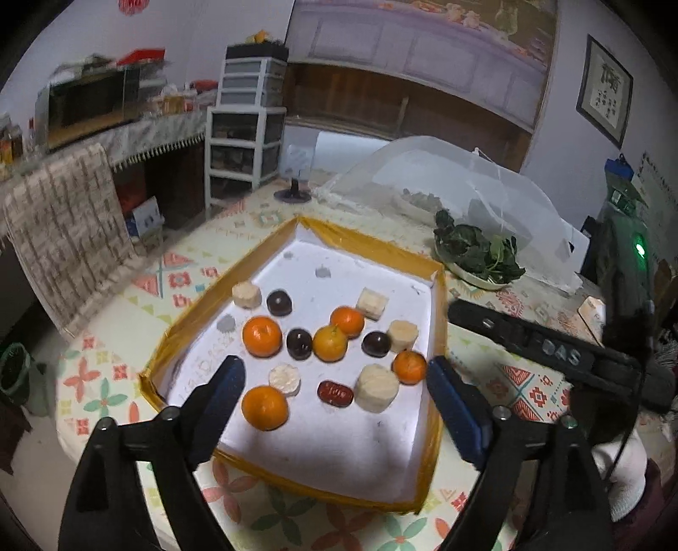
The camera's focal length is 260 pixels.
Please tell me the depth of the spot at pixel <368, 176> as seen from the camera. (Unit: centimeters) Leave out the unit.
53.0

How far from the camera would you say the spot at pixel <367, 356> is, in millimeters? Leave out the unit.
255

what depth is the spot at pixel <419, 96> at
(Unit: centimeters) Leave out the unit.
116.0

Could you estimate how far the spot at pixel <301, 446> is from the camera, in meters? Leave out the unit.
0.174

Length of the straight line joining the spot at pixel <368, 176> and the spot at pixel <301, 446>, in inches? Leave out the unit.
20.4

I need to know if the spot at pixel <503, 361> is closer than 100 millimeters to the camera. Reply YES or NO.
NO.

